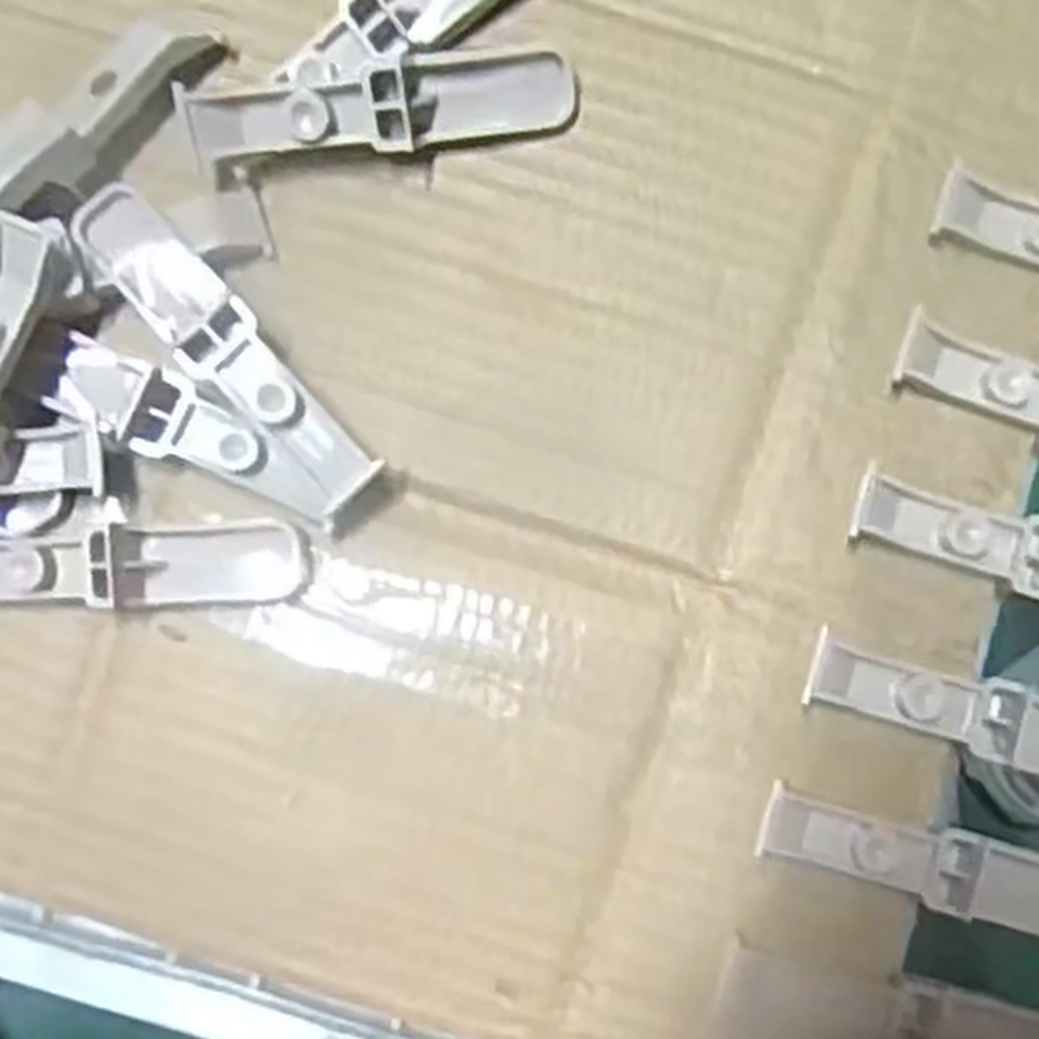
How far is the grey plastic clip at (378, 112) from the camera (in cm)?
31.8
